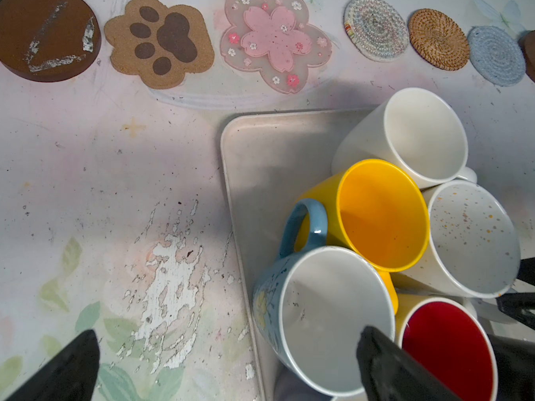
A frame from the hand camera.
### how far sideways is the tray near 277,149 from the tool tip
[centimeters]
Approximately 6.2 cm right.

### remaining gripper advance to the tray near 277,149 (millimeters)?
233 mm ahead.

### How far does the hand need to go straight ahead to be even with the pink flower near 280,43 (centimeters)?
Around 33.2 cm forward.

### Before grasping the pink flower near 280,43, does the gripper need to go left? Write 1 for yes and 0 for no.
0

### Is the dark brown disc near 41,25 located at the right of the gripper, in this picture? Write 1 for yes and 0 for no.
0

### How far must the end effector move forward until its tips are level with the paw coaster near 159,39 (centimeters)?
29.4 cm ahead.

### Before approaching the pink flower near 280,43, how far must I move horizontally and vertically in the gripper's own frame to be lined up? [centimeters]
In the end effector's frame, pointing the fingers straight at the pink flower near 280,43 calls for a shift of 7.5 cm right and 8.5 cm up.

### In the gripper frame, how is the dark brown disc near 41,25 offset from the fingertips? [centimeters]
The gripper should go 19.8 cm left, 10.2 cm up and 26.9 cm forward.

